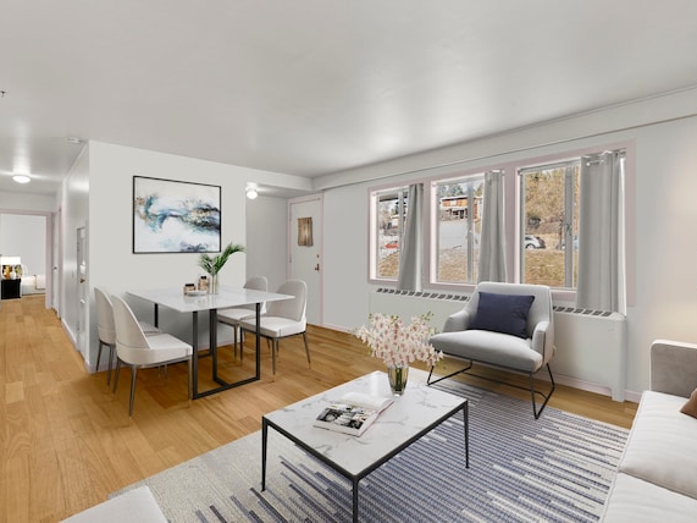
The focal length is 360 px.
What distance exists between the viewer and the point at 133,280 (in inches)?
159

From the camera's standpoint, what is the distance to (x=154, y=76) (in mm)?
2394

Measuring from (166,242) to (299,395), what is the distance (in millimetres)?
2393

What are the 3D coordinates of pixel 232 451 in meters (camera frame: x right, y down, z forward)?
(-0.70, 1.16, 2.25)

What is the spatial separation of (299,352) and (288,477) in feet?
8.03

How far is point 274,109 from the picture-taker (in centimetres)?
296

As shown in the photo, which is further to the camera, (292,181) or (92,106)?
(292,181)

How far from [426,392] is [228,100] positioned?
8.18 feet

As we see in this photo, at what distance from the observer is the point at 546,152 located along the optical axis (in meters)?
3.36

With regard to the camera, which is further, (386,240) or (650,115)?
(386,240)

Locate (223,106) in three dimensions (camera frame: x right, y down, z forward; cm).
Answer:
(-97, -121, 290)

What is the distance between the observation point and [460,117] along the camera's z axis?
122 inches

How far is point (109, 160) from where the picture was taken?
12.6 feet

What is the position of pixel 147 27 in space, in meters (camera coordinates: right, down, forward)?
(-1.01, -1.18, 1.88)

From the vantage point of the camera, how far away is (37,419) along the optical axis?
2.75 meters

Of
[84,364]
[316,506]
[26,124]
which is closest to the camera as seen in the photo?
[316,506]

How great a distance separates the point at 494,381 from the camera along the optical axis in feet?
10.8

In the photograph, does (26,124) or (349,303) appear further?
(349,303)

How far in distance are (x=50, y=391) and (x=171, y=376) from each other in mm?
933

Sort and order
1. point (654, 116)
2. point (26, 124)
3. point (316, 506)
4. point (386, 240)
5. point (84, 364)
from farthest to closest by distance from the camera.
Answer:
1. point (386, 240)
2. point (84, 364)
3. point (26, 124)
4. point (654, 116)
5. point (316, 506)

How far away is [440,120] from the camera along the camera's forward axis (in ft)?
10.4

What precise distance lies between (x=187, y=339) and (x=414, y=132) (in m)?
3.51

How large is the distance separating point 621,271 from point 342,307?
3539 mm
